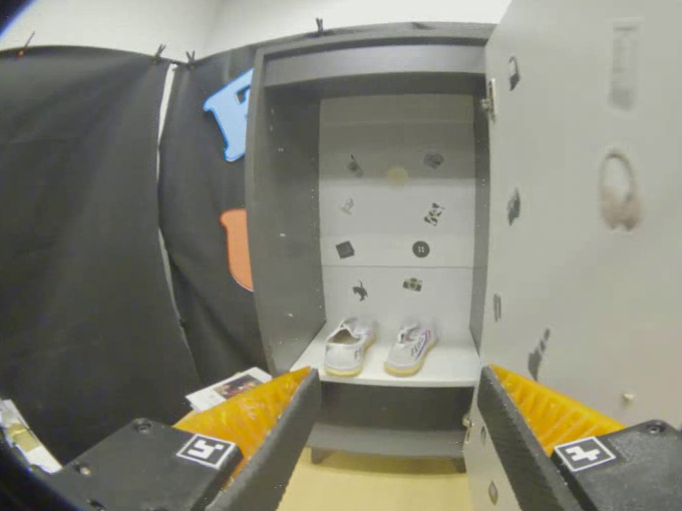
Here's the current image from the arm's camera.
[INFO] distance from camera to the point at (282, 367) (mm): 575
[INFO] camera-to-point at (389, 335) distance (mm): 733
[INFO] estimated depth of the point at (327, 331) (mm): 756
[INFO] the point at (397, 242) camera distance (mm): 720
